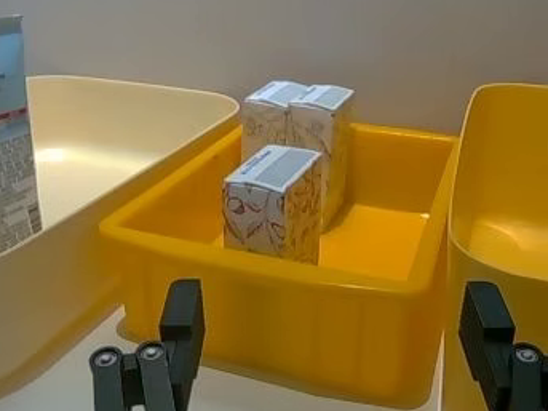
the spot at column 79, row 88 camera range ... 62.2 cm.
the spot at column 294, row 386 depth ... 33.9 cm.
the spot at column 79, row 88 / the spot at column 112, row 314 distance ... 30.5 cm.
